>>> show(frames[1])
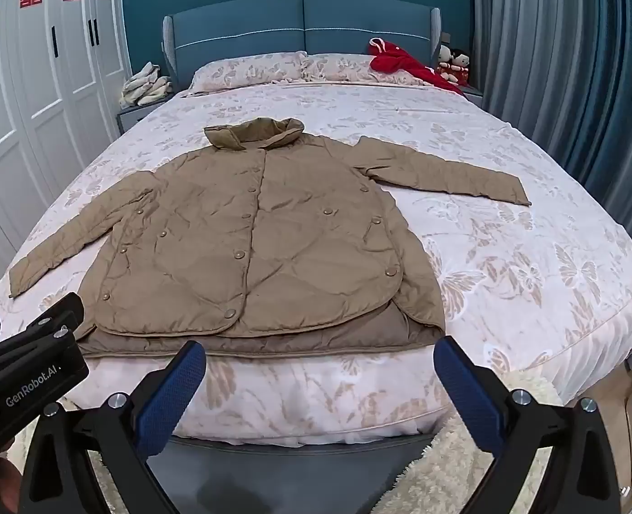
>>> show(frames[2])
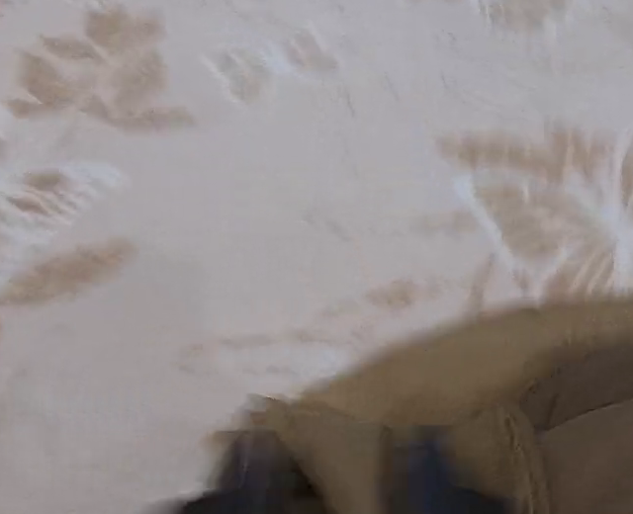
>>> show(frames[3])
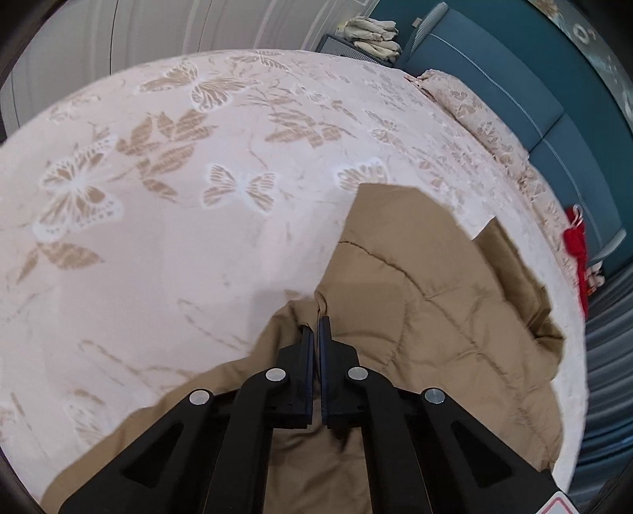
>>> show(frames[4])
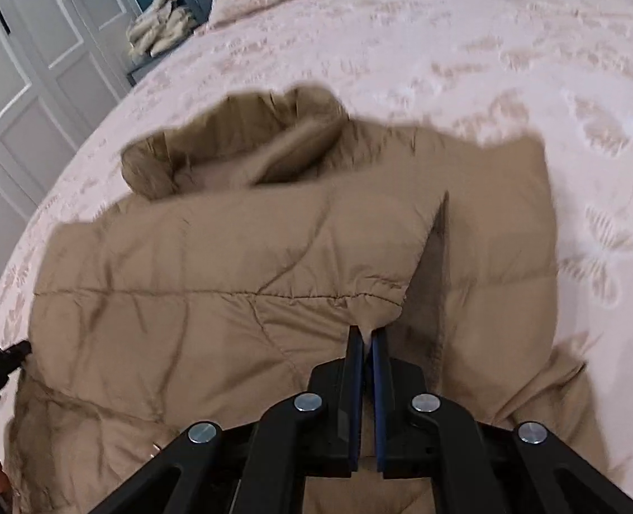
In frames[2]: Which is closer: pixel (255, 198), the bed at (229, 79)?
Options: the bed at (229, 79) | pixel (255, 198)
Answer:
pixel (255, 198)
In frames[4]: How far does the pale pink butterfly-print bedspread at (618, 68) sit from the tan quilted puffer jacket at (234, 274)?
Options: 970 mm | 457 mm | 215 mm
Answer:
457 mm
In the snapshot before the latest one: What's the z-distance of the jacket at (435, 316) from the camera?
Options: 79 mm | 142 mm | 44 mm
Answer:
142 mm
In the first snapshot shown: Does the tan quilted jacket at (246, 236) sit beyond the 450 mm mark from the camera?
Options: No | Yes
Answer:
No
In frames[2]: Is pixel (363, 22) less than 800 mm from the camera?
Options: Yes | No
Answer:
Yes
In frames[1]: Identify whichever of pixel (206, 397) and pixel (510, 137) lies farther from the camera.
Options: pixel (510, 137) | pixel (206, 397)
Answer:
pixel (510, 137)
